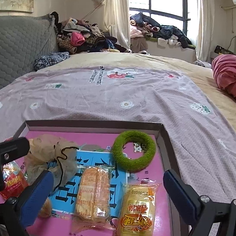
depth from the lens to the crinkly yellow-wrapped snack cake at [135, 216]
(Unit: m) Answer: 0.117 m
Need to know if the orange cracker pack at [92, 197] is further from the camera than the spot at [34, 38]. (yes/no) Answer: no
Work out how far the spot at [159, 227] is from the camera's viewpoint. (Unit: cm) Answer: 12.2 cm
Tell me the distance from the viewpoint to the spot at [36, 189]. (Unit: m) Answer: 0.071 m
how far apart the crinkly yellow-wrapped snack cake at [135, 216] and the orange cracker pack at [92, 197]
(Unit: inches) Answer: 2.2 in
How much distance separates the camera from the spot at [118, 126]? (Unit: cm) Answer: 26.1 cm
